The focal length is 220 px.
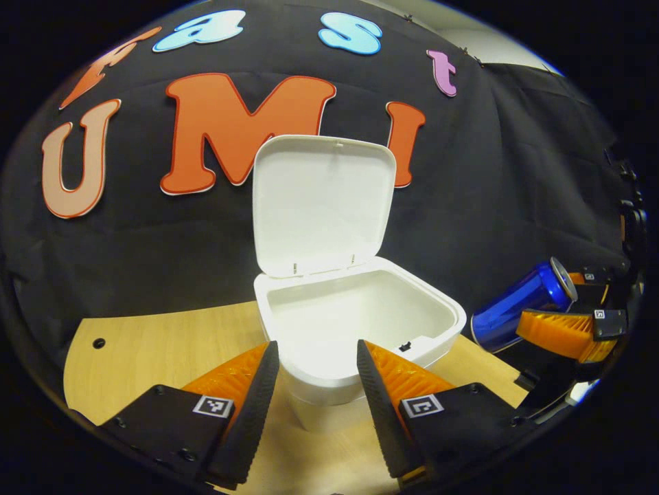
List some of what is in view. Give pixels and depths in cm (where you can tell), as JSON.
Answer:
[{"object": "white garbage bin", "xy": [357, 330], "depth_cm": 38.9}, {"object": "lid", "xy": [323, 206], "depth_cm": 27.8}, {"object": "wooden desktop", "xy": [152, 350], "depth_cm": 34.2}, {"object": "blue pop can", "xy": [519, 306]}]

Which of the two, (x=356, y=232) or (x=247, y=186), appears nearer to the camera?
(x=356, y=232)

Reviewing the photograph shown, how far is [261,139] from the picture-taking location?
0.401 m

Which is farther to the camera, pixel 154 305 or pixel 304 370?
pixel 154 305

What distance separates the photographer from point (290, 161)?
230 mm

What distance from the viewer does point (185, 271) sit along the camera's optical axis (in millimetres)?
463

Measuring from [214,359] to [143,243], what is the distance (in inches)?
13.54

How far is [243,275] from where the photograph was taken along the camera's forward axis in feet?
1.818

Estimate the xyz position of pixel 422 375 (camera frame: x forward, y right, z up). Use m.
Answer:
(0.090, 0.050, -0.076)

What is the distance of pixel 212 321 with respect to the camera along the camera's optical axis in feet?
1.641

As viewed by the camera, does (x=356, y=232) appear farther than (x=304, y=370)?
Yes

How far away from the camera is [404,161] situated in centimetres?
59.5

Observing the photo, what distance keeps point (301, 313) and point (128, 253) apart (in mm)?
444

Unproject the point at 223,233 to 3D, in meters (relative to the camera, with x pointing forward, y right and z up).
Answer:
(0.473, -0.249, 0.039)

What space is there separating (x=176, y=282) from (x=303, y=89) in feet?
2.030

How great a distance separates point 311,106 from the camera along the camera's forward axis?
40.6cm

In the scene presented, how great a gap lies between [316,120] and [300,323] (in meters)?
0.481

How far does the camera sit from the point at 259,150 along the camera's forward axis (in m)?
0.208
